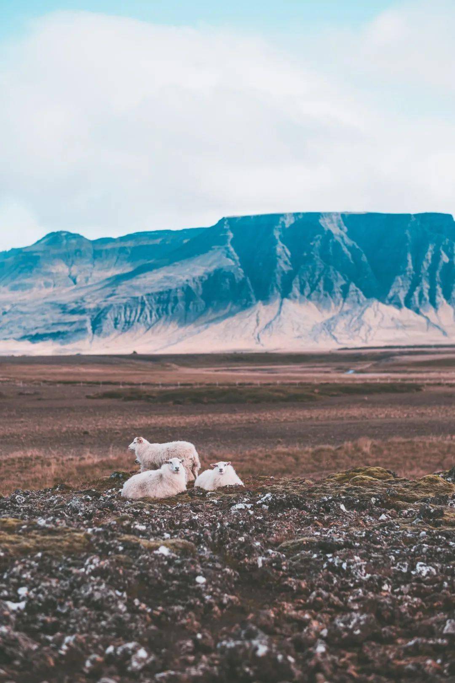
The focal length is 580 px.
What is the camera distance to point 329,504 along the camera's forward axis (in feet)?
33.0

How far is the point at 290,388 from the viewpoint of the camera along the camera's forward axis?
70875 millimetres

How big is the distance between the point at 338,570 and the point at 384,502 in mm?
3803

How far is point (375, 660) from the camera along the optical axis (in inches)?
209

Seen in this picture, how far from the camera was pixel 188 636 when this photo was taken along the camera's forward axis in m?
5.51

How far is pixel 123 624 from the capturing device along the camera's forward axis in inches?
220

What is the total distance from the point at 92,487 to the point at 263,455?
12968mm

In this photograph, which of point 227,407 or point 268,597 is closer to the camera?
point 268,597

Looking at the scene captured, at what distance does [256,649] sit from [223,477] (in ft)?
29.1

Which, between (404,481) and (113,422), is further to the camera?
(113,422)

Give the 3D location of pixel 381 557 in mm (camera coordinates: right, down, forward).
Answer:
(1966, 2758, 7449)

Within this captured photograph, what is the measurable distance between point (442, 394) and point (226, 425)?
104 ft

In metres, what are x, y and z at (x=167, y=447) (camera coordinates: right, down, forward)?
(-1.72, 3.01, 16.58)

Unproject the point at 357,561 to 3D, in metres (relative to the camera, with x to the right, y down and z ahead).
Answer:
(1.60, 2.69, 7.13)

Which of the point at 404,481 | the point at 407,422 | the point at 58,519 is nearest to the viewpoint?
the point at 58,519

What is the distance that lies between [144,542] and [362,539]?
3.09 metres

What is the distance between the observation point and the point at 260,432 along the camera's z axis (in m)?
36.8

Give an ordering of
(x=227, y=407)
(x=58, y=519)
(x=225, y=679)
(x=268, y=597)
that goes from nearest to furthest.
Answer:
(x=225, y=679) < (x=268, y=597) < (x=58, y=519) < (x=227, y=407)

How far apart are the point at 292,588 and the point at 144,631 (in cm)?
193

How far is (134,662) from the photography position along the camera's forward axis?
16.3 feet

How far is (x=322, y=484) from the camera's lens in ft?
41.6

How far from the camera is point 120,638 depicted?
539cm
